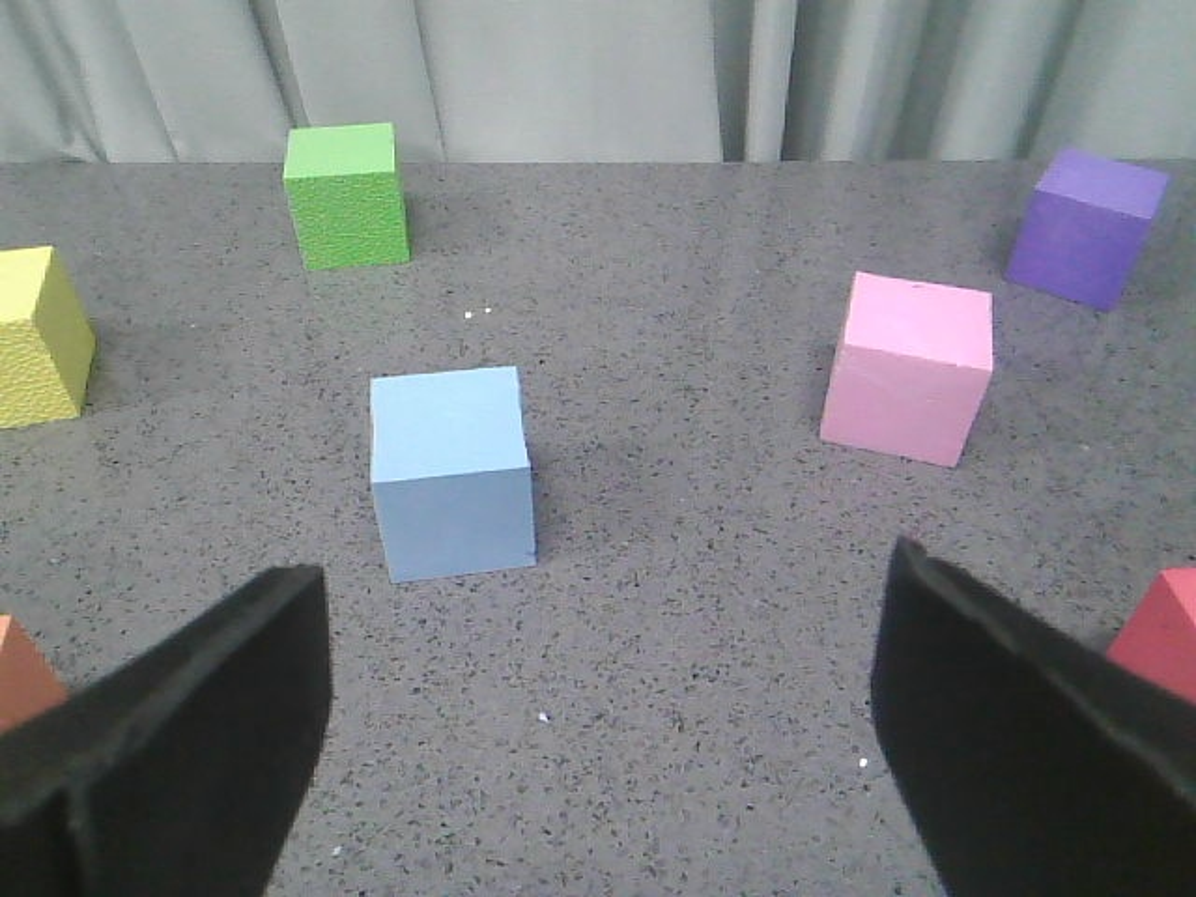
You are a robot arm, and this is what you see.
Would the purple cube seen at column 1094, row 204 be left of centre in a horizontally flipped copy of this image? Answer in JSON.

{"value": "yes"}

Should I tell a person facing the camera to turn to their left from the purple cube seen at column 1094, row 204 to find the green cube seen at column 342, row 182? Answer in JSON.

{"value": "no"}

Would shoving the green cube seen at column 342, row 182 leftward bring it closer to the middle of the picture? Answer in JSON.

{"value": "no"}

